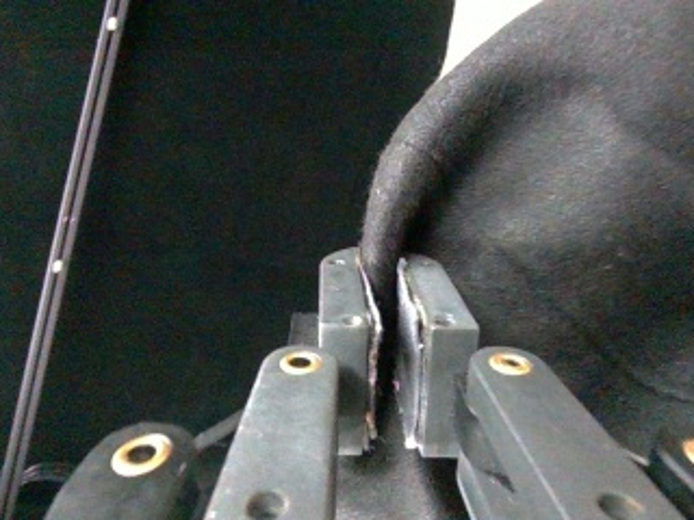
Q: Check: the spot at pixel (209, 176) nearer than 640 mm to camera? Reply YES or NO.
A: NO.
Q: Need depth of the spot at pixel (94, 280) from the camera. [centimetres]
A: 114.7 cm.
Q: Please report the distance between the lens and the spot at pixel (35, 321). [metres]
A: 1.063 m.
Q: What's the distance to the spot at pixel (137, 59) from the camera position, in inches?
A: 41.4 in.
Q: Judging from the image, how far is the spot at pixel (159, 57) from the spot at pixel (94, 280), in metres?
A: 0.558 m.
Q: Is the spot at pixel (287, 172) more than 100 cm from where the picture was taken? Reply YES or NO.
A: YES.
